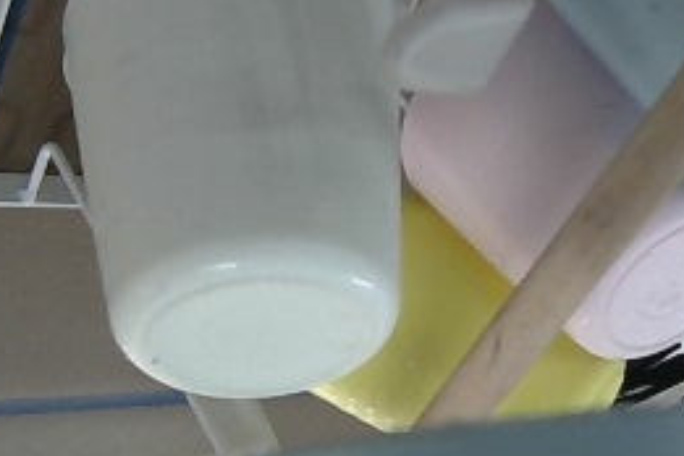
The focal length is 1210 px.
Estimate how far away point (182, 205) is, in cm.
22.1
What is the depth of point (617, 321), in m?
0.31
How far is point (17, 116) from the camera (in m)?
0.38
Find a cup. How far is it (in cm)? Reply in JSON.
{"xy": [224, 30], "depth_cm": 23.6}
